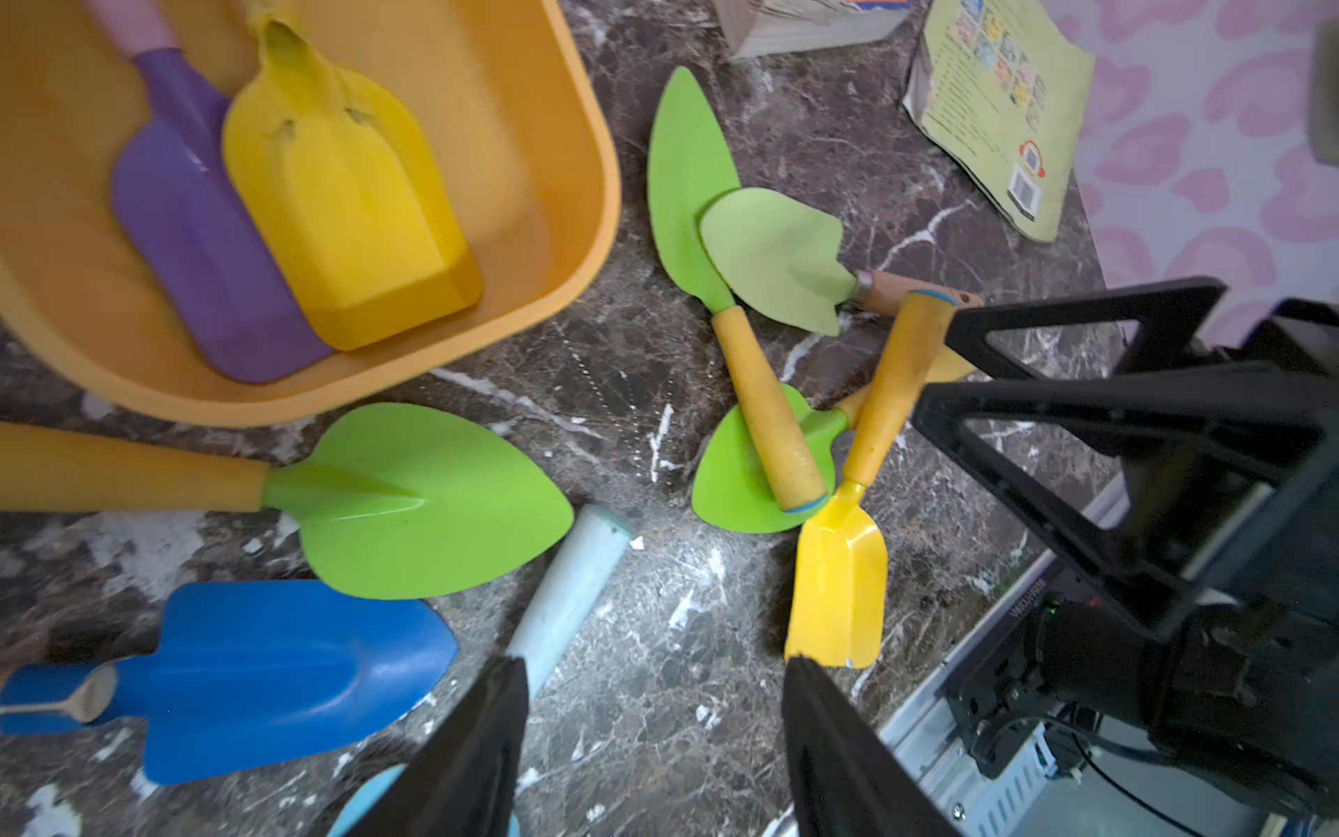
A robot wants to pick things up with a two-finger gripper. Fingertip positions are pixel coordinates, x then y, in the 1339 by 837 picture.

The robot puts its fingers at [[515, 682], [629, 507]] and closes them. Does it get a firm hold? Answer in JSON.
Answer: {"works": true}

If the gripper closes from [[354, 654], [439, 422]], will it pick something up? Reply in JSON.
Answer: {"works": false, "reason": "finger_hits_object"}

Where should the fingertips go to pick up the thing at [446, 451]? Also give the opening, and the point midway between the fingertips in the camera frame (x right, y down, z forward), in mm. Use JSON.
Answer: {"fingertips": [[508, 688], [583, 478]], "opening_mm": 88, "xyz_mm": [-48, 68, 208]}

